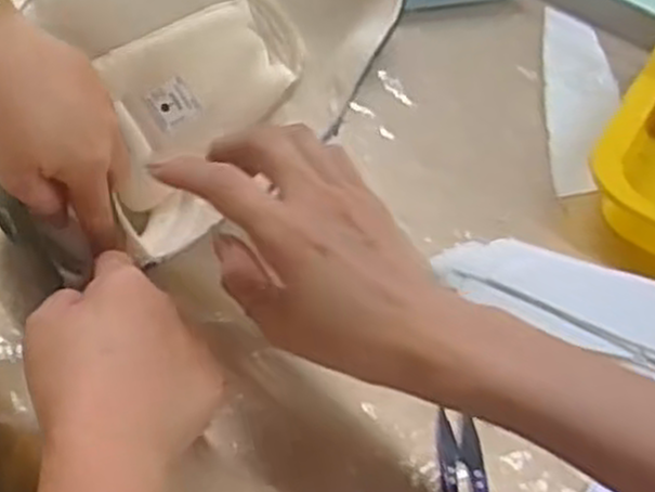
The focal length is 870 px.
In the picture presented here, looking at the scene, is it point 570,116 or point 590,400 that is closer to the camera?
point 590,400

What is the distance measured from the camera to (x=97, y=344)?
0.36 m

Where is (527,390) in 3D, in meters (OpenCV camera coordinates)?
(0.072, 0.052, 0.353)

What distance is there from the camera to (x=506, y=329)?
37.1 cm

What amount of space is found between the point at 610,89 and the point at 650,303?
0.681 feet

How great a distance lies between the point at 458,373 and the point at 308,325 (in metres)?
0.06

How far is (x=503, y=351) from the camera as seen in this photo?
1.184 feet

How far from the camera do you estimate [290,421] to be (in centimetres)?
44.5

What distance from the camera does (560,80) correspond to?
63.8cm

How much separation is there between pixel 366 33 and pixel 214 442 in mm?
215

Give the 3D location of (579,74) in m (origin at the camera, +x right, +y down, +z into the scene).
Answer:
(0.175, -0.124, 0.649)

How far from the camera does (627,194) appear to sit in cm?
53.1

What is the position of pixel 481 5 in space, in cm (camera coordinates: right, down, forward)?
(11.9, -19.0, 70.1)

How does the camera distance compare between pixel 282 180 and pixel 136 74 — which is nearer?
pixel 282 180

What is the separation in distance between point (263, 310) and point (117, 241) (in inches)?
4.29

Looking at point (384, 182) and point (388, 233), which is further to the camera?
point (384, 182)

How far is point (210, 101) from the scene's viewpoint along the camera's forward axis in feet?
1.54

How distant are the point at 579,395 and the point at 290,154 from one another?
14.4 centimetres

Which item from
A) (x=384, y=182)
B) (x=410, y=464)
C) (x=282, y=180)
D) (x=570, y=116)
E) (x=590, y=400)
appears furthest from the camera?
(x=570, y=116)

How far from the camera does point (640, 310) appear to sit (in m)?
0.48

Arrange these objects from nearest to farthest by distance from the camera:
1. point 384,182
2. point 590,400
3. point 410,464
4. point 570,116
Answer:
point 590,400, point 410,464, point 384,182, point 570,116

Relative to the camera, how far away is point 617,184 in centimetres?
53.3

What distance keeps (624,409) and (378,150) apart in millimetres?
270
